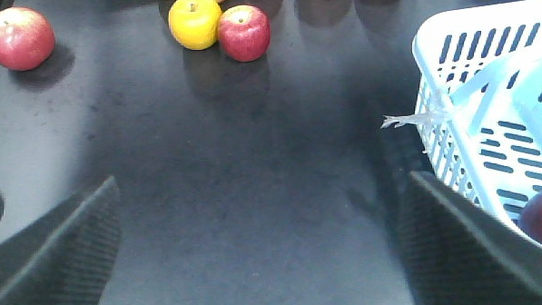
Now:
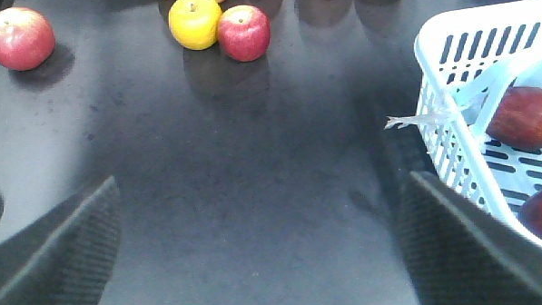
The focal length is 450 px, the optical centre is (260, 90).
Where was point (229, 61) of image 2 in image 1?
[229, 61]
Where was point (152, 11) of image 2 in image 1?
[151, 11]
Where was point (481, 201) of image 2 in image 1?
[476, 201]
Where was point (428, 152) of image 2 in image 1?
[426, 152]
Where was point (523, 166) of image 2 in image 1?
[521, 167]
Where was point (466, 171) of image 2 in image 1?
[462, 170]
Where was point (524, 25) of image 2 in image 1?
[523, 26]
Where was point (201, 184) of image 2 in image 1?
[200, 184]
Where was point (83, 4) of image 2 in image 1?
[82, 4]
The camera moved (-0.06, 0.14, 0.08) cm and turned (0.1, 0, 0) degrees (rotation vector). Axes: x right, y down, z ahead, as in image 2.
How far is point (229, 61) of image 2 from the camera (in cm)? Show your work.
In image 1: (229, 61)
Lens distortion: small
Without the rotation = (229, 61) rotated by (-0.1, 0, 0) degrees = (229, 62)
Parallax in y = 62 - 61 = 1 px, too small to triangulate
Depth ≈ 65.6 cm
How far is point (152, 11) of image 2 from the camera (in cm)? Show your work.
In image 1: (151, 11)
Lens distortion: small
Without the rotation = (151, 11) rotated by (-0.1, 0, 0) degrees = (151, 12)
Parallax in x = 151 - 152 = -1 px, too small to triangulate
Depth ≈ 74.4 cm
